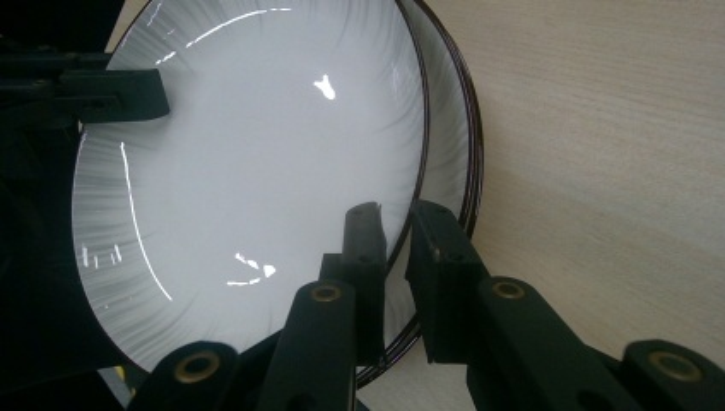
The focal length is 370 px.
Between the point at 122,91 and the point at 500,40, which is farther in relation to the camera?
the point at 122,91

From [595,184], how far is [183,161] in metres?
0.194

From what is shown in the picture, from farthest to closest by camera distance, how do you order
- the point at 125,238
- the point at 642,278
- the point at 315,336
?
the point at 125,238 > the point at 642,278 > the point at 315,336

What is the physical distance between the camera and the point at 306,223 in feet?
0.573

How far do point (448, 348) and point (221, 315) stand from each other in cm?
14.1

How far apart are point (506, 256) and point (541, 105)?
58 mm

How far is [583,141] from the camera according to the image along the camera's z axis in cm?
12.9

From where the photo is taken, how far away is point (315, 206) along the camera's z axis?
0.174 m

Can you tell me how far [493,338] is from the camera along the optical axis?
2.36 inches

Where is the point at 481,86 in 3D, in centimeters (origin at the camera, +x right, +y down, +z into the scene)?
(4.9, -4.8, 15.1)

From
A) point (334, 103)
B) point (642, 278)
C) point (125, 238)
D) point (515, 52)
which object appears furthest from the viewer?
point (125, 238)

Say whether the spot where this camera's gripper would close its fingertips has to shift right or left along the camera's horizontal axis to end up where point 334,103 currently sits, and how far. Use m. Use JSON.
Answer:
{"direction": "left", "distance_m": 0.022}

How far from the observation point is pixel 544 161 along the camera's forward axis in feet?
0.442

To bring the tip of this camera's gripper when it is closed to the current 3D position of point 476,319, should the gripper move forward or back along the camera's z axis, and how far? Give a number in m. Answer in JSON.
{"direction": "back", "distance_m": 0.044}

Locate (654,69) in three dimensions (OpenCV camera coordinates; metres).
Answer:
(0.097, -0.045, 0.122)

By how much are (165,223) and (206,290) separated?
0.150 ft

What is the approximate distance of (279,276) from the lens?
0.175 metres

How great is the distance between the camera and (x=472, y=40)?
157 millimetres

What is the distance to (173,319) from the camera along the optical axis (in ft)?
0.612

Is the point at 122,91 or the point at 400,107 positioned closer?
the point at 400,107

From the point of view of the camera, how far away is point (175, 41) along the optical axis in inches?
7.38

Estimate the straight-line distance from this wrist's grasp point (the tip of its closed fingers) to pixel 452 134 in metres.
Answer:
0.044

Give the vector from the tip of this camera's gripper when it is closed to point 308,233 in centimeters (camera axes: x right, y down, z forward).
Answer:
(-3.4, 0.7, 6.1)

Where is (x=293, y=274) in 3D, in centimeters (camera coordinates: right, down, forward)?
(-3.2, 3.2, 17.2)

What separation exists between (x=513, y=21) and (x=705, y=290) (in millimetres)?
114

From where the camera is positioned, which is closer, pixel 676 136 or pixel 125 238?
pixel 676 136

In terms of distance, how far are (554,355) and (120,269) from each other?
21.1 cm
